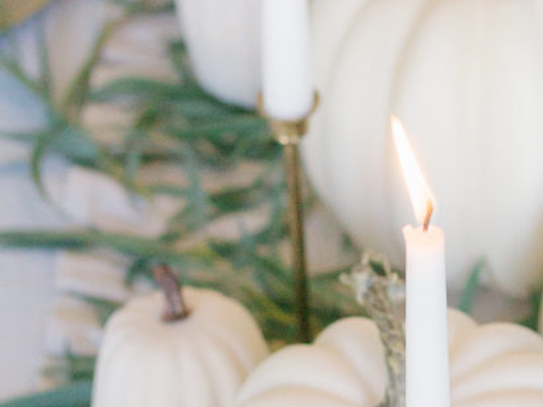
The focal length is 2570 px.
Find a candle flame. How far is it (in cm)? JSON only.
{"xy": [412, 176], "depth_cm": 100.7}
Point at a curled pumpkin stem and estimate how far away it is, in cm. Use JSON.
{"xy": [390, 331], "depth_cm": 116.3}
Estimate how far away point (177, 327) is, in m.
1.455
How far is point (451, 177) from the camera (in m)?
1.548
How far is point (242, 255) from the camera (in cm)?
165.1
